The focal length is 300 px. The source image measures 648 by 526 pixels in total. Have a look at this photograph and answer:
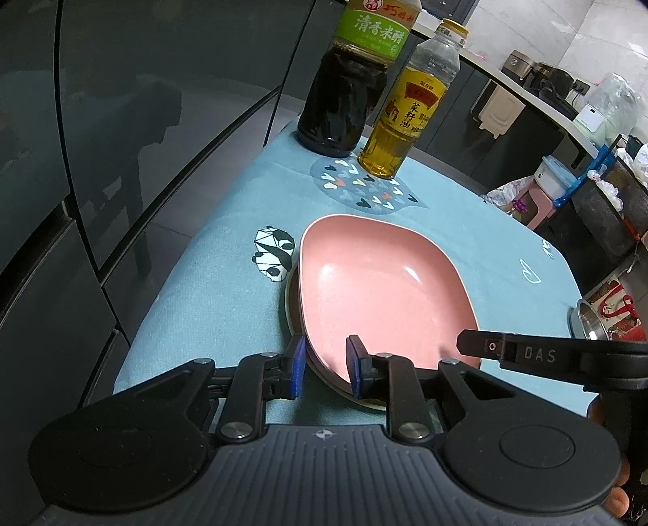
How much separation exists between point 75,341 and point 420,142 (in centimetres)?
181.2

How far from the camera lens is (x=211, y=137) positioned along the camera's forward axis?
45.2cm

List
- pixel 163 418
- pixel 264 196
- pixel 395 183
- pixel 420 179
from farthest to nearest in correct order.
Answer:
pixel 420 179 > pixel 395 183 > pixel 264 196 > pixel 163 418

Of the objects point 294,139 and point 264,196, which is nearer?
point 264,196

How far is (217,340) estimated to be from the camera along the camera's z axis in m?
0.178

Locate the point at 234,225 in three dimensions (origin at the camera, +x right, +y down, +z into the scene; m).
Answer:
(-0.073, -0.037, 0.240)

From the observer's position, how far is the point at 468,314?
0.712 feet

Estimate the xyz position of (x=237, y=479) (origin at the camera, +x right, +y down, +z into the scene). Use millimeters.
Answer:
(-16, 39, 45)

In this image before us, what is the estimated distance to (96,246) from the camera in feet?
0.784

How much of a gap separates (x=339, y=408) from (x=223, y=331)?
0.087m

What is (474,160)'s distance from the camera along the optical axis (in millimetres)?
1594

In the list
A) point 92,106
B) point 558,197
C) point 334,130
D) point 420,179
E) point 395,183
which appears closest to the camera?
point 92,106

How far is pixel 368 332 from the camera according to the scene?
8.11 inches

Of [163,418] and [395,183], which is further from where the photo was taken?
[395,183]

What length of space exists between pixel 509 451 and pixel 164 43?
344 mm

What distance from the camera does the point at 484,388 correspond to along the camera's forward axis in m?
0.079

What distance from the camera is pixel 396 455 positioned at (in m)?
0.052

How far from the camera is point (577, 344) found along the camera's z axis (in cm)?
9.7

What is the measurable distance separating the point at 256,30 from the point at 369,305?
0.475 meters

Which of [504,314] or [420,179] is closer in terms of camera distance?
[504,314]

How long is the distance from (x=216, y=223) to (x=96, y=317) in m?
0.199

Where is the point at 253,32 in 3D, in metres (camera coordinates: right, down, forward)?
(-0.114, -0.392, 0.375)

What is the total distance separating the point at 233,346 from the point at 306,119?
0.919 ft
